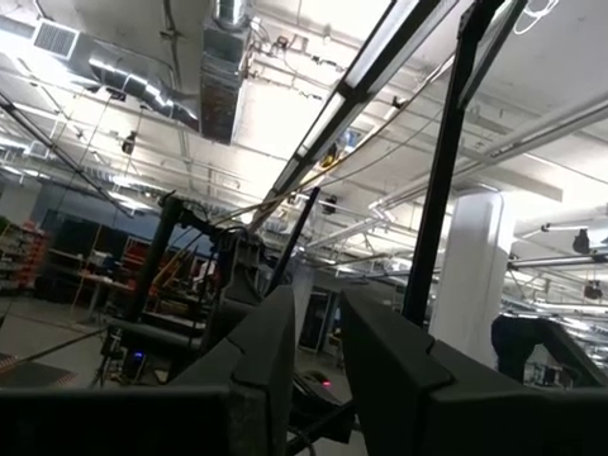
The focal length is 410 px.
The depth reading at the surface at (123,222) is 481 cm.
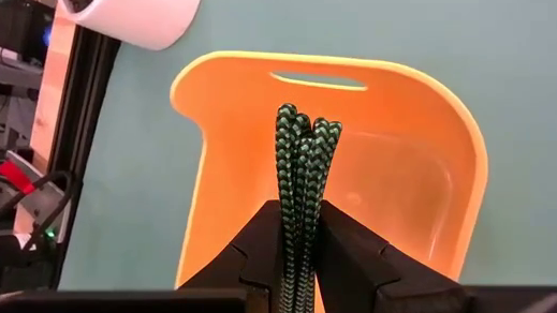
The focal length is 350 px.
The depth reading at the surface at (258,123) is 21 cm.
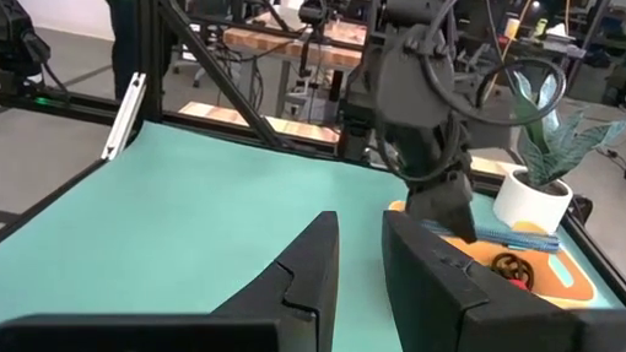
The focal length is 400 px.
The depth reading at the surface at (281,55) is 162 cm.
